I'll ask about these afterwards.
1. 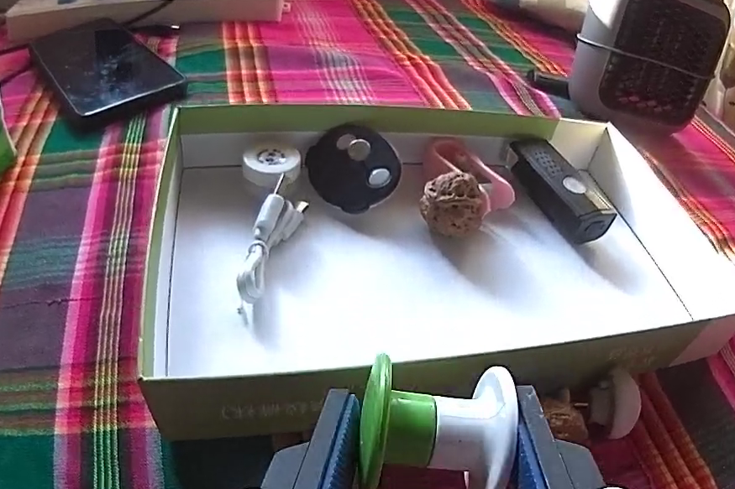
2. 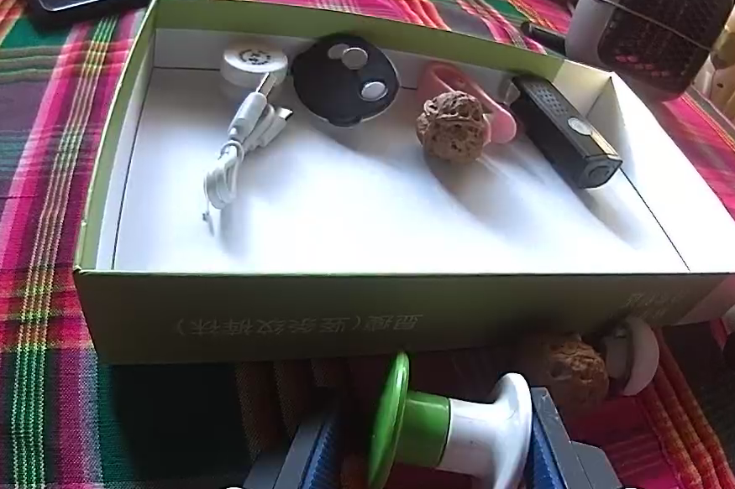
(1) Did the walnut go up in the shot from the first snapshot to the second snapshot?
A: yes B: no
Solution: A
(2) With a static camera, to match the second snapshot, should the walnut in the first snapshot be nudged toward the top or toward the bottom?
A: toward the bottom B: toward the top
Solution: B
